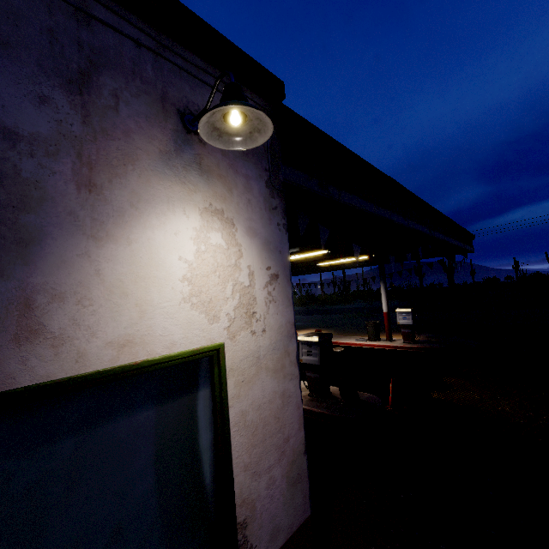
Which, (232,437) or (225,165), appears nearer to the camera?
(232,437)

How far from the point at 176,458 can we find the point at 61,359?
0.97 meters

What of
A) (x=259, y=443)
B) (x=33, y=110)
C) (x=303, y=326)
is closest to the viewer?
(x=33, y=110)

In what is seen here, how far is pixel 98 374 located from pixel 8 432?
1.28 ft

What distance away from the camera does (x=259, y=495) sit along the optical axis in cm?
217

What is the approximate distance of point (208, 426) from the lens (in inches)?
77.5

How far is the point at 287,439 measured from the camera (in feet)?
8.09

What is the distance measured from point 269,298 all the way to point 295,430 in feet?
4.12

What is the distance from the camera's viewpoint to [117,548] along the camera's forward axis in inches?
58.7

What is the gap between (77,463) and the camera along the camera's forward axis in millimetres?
1408

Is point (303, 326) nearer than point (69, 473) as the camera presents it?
No

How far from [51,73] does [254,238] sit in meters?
1.59

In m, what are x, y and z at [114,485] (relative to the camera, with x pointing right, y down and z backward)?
(-0.88, 1.16, -1.51)

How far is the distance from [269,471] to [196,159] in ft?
8.40

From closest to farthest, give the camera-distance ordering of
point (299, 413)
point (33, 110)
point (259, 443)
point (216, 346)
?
1. point (33, 110)
2. point (216, 346)
3. point (259, 443)
4. point (299, 413)

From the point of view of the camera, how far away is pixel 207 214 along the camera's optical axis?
2090mm

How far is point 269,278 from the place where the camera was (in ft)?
8.26

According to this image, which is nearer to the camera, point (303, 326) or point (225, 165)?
point (225, 165)

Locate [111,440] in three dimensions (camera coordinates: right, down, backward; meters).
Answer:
(-0.91, 0.92, -1.53)

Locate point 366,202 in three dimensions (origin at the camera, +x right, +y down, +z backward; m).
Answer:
(1.45, -1.12, -4.30)

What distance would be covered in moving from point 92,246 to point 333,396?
21.9 ft

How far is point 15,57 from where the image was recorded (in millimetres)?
1360

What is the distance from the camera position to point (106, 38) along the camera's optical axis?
169cm
